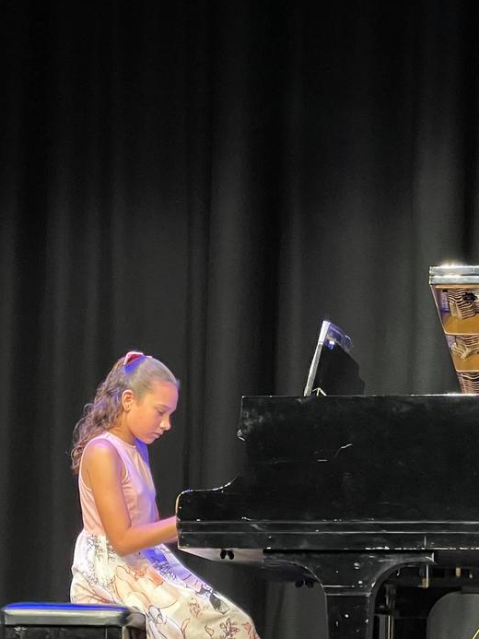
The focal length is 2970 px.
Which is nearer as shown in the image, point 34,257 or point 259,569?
point 259,569

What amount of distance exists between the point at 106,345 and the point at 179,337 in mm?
274

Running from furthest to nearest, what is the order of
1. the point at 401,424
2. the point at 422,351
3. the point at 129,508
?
the point at 422,351
the point at 129,508
the point at 401,424

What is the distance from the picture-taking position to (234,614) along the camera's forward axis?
796 centimetres

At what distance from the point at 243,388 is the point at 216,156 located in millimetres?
877

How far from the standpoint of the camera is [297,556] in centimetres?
677

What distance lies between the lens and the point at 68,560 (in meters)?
10.6

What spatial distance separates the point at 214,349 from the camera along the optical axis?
10470 millimetres

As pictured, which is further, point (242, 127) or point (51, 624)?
point (242, 127)

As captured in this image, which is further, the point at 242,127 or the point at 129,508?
the point at 242,127

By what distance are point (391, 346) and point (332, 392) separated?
8.63 ft

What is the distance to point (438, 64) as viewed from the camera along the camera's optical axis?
10349 mm

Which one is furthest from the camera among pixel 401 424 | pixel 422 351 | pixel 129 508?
pixel 422 351

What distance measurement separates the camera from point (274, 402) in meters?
6.91

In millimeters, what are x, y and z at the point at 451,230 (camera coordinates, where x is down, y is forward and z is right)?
(-303, 10166, 727)

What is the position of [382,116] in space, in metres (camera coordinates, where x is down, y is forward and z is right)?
(-0.72, 10.61, 0.51)

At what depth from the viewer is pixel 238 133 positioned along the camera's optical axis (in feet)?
35.0

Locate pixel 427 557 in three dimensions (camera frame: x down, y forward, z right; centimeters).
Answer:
(53, 662, 42)

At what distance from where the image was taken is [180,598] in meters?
8.02

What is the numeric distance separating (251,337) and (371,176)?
716 mm

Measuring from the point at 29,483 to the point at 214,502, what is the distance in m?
4.00

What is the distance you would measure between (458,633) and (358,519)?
3273 mm

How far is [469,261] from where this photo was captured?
1019 cm
